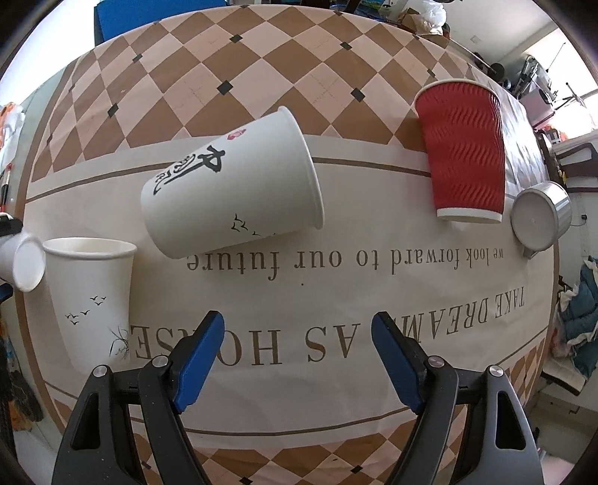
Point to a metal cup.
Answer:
(539, 221)

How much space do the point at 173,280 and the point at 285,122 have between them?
131 mm

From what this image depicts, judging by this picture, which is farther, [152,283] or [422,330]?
[422,330]

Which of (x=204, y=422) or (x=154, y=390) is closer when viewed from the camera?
(x=154, y=390)

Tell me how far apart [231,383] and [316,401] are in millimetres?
71

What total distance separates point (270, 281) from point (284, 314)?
2.7cm

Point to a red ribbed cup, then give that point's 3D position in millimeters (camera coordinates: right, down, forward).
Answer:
(464, 149), at (124, -78, 125)

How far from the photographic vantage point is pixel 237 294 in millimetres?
158

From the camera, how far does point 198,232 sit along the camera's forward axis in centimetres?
10.8

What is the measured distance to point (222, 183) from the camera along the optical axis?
9.7cm

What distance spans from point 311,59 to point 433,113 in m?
0.131

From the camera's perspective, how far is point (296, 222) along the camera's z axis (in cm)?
11.4

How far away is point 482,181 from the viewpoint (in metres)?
0.123

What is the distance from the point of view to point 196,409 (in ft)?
0.491

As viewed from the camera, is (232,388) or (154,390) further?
(232,388)

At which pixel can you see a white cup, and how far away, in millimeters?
(232, 196), 99 millimeters

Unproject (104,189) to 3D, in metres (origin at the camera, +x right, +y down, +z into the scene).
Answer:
(-0.169, -0.056, 0.143)

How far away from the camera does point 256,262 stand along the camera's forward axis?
161 millimetres

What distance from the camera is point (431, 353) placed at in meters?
0.181

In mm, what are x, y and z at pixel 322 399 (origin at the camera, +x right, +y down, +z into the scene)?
(21, 122, 165)
